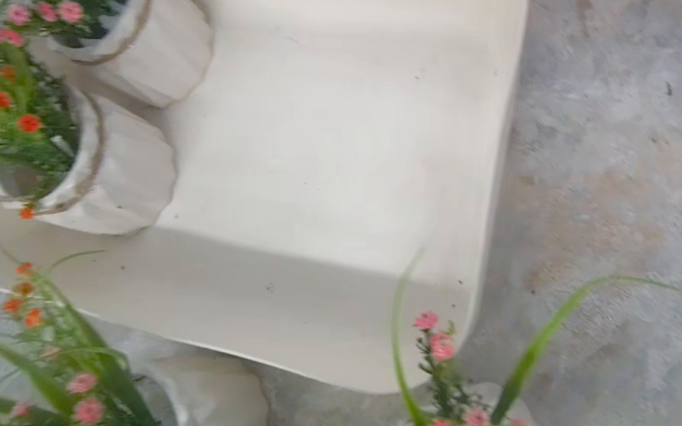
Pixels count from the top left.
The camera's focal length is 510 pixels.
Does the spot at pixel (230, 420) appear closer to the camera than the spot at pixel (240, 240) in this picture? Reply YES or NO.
YES
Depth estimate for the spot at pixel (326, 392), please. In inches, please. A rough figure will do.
about 14 inches
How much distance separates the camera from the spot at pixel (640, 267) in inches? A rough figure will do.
about 11 inches
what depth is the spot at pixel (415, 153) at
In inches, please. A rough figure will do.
about 14 inches
